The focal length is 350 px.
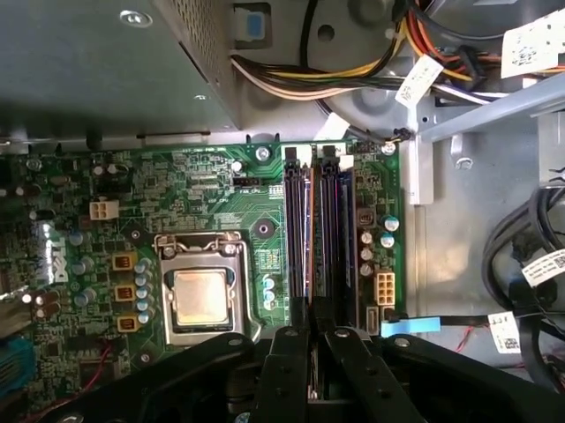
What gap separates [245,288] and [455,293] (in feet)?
0.444

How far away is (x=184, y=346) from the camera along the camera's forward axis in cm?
20.5

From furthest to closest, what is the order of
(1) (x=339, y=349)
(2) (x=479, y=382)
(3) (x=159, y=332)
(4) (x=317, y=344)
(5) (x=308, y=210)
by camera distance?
(3) (x=159, y=332), (5) (x=308, y=210), (4) (x=317, y=344), (1) (x=339, y=349), (2) (x=479, y=382)

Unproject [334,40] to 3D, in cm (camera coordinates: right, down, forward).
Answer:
(3.0, -10.3, 20.5)

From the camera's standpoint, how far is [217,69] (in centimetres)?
13.6

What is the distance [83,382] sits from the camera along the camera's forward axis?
0.209 metres

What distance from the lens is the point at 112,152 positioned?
0.655ft

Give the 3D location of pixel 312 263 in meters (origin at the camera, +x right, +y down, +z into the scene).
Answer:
(0.016, 0.026, 0.191)

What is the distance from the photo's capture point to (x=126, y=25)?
74 millimetres

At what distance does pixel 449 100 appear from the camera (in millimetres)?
193

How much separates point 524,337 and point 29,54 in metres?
0.239

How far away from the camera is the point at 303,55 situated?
8.00 inches

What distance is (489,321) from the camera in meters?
0.200

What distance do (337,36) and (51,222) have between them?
0.201m

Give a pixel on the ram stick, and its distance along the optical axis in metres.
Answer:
[308, 256], 0.184 metres

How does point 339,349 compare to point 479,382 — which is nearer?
point 479,382

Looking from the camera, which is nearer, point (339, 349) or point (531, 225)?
point (339, 349)

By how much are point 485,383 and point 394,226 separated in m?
0.117
